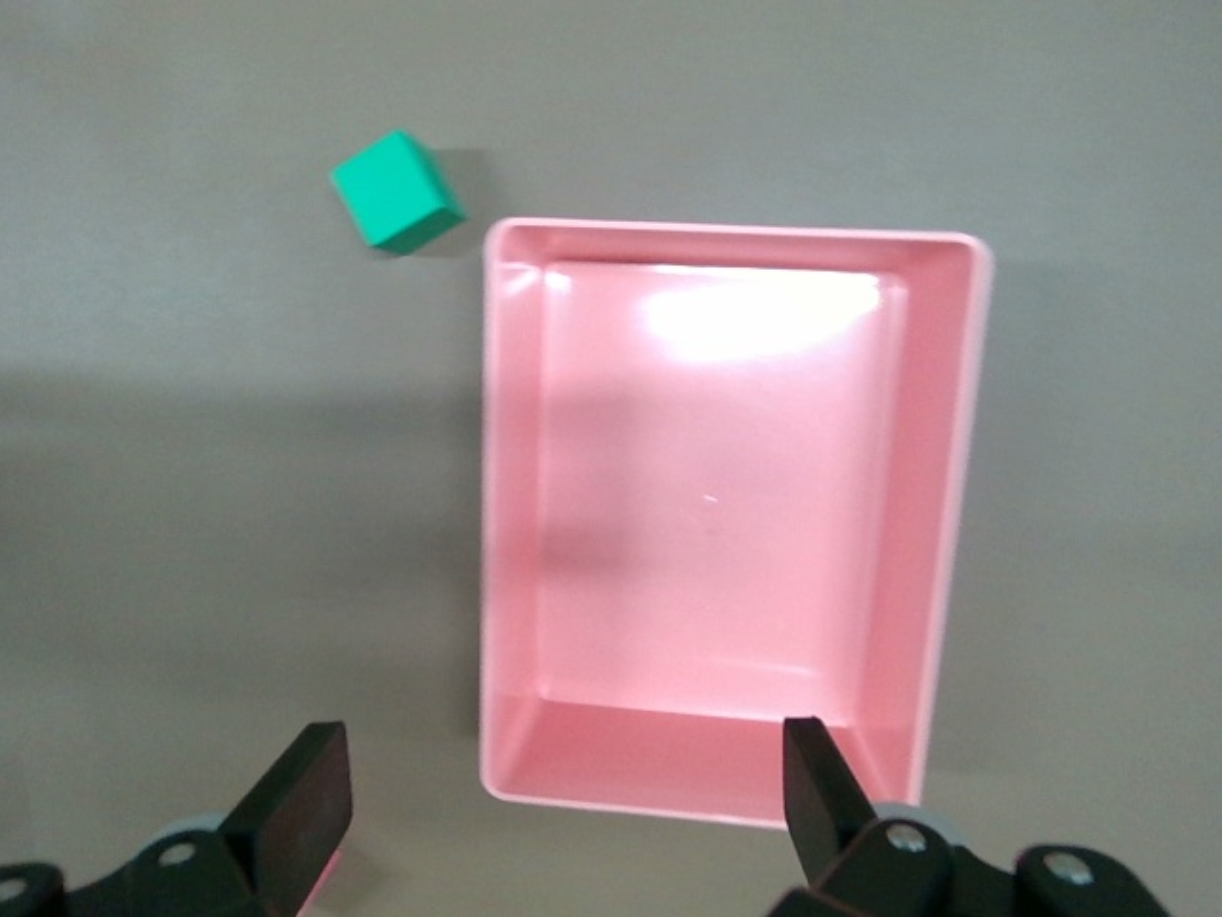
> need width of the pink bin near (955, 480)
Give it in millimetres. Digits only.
248
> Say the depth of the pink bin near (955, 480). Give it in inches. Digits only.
14.6
